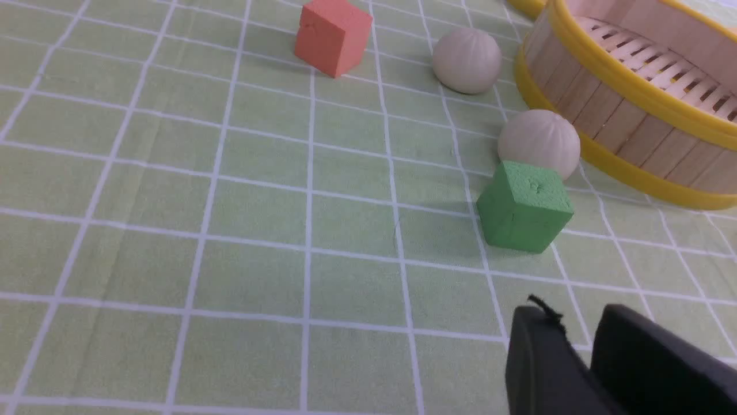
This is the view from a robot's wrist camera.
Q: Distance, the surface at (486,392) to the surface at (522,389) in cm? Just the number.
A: 12.9
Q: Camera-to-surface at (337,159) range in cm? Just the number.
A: 29.3
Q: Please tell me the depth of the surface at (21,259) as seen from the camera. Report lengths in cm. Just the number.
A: 20.0
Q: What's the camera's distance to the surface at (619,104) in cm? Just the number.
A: 34.3
